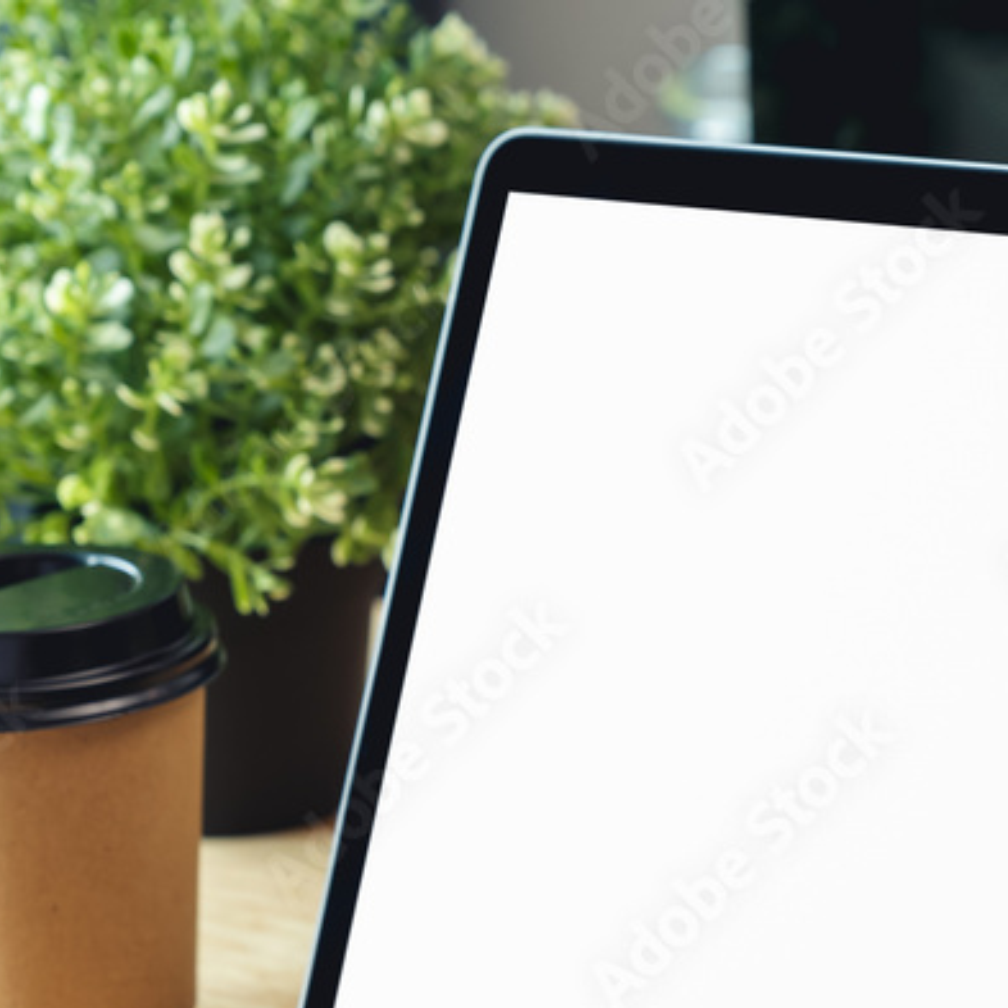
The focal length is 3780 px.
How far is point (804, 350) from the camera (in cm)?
78.6
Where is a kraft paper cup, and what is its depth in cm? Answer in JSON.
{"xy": [32, 809], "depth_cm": 82.7}
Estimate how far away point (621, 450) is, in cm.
80.1
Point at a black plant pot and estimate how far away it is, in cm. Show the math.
Location: (285, 696)
Edge pixels: (250, 829), (327, 542)
Apparent span = √((327 − 250)² + (829 − 542)²) = 297 px
Actual span ≈ 7.7 cm
Distance from the camera = focal length × actual span / apparent span = 3780 × 7.7 / 297 = 98.0 cm
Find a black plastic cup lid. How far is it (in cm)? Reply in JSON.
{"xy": [14, 642], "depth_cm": 81.4}
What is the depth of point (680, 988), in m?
0.777
